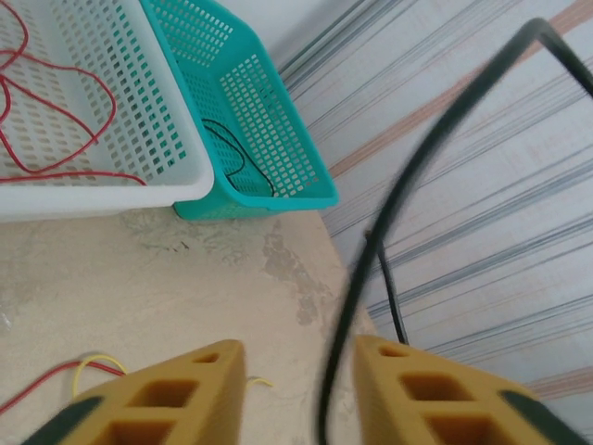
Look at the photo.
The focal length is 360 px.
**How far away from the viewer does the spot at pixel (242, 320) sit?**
From the viewpoint of this photo, the spot at pixel (242, 320) is 16.7 inches away.

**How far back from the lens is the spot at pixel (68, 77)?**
Measured from the camera, the spot at pixel (68, 77) is 15.0 inches away.

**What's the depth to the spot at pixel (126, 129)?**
From where the picture was taken, the spot at pixel (126, 129) is about 14.1 inches away.

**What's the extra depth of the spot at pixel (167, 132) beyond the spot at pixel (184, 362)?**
Along the depth axis, the spot at pixel (167, 132) lies beyond the spot at pixel (184, 362) by 10.5 inches.

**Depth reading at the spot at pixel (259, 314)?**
The scene depth at the spot at pixel (259, 314) is 17.7 inches.

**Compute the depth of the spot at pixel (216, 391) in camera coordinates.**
The spot at pixel (216, 391) has a depth from the camera of 2.6 inches.

